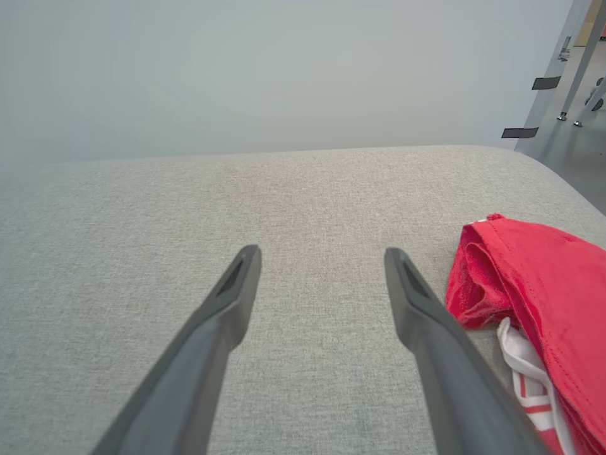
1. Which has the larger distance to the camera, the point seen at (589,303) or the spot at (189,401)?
The point seen at (589,303)
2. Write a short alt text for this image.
Gripper fingers above a grey surface with a crumpled red cloth on the right.
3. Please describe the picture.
Two grey gripper fingers reach over a mostly bare grey fabric-like surface, with a crumpled red and white cloth item at the right edge and a plain pale panel behind.
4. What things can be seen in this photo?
A red piece of fabric with some white on it, a grey textured surface, two grey gripper fingers, a pale panel behind, and some metal parts in the top right corner.
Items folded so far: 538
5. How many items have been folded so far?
So far, 538 items have been folded.
